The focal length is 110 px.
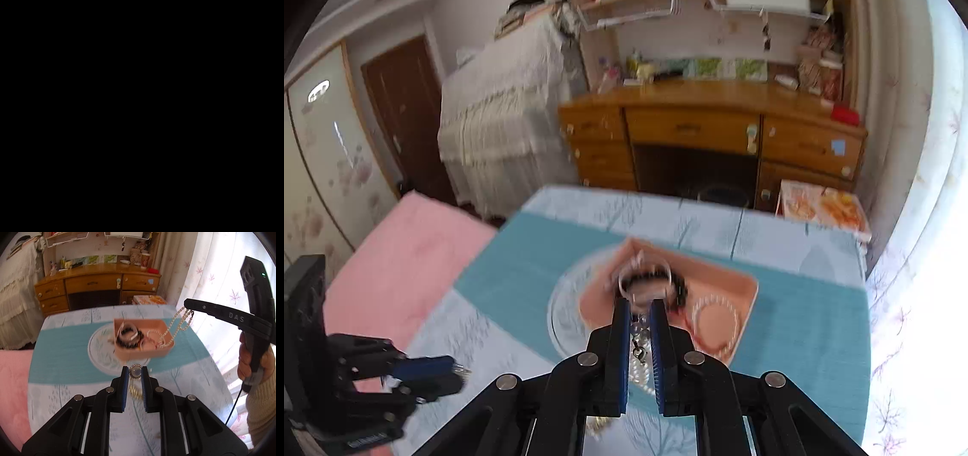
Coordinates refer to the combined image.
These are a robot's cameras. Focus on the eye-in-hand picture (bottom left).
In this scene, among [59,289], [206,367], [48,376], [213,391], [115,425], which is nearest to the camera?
[115,425]

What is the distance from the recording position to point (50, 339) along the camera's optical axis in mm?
292

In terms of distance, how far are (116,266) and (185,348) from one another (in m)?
0.963

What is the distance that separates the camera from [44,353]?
0.255 metres

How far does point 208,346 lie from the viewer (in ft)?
1.576

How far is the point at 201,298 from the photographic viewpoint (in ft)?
1.561

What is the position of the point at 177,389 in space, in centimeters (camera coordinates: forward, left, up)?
(24.9, -11.4, -13.5)

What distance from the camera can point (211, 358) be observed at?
1.100 feet

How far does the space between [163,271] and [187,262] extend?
30.4 centimetres

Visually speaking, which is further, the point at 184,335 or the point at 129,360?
the point at 184,335

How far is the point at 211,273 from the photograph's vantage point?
14.36 inches

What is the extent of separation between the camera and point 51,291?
0.632 metres

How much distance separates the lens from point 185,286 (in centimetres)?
60.9

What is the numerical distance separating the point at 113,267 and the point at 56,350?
0.879m

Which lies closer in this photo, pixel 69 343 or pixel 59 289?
pixel 69 343

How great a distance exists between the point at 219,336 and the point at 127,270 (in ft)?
2.741

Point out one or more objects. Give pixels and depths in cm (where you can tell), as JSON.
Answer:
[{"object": "wooden desk", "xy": [96, 285], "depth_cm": 75.3}, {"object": "curtain", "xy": [215, 283], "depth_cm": 35.8}, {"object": "gold hair comb", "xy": [135, 391], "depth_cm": 23.3}, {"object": "round pearl brooch", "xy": [136, 371], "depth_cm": 12.6}, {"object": "teal band", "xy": [69, 356]}, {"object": "pink tray", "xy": [146, 353], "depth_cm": 28.1}]

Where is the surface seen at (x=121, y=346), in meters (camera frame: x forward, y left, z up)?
(0.314, 0.042, -0.018)
